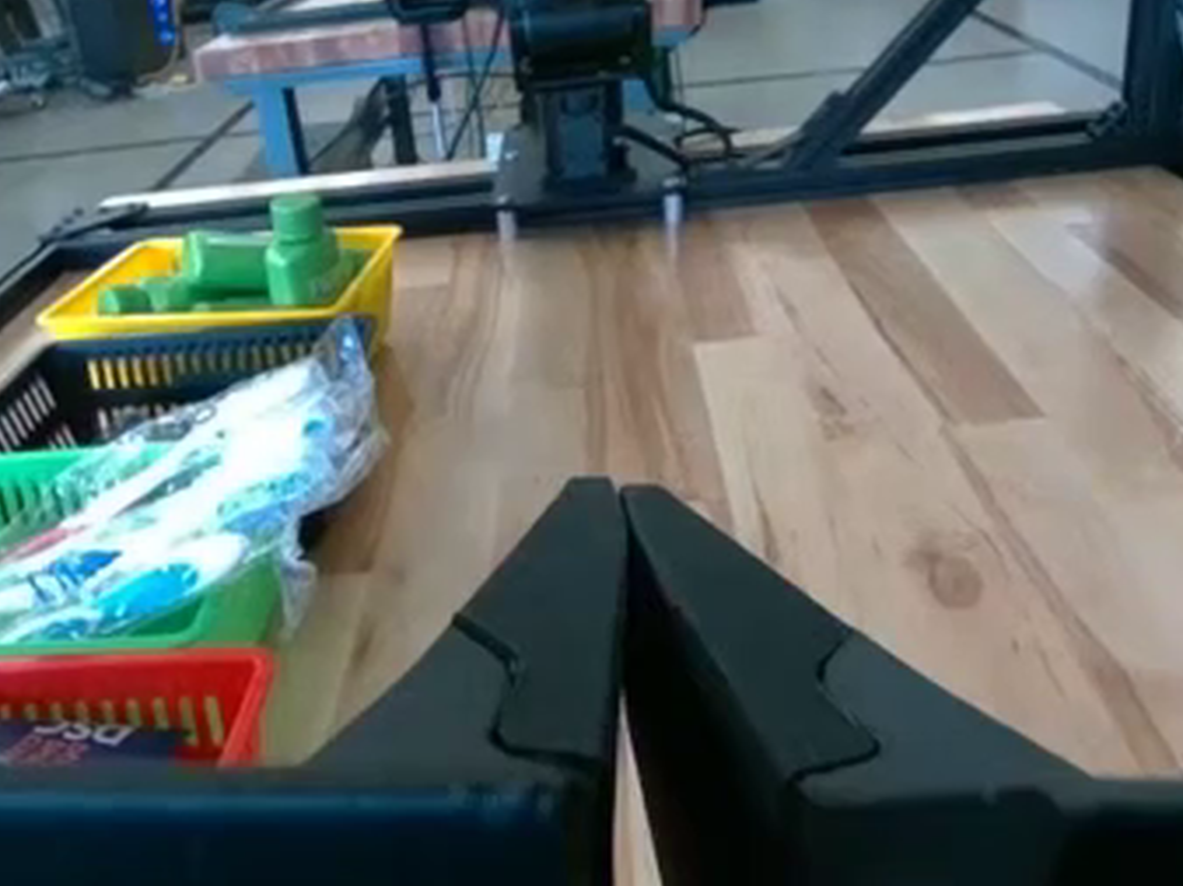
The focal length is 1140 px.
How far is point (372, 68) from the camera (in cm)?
182.3
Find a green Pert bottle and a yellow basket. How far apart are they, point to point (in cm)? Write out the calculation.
Green Pert bottle: at (306, 260), depth ≈ 52.0 cm
Yellow basket: at (71, 316), depth ≈ 54.4 cm
Offset in the image plane ≈ 12.0 cm
Depth offset = 54.4 - 52.0 = 2.4 cm
Straight-line distance = sqrt(offset in the image plane^2 + depth offset^2) = sqrt(12.0^2 + 2.4^2) = 12.2 cm
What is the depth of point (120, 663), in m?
0.287
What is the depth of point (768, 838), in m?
0.063
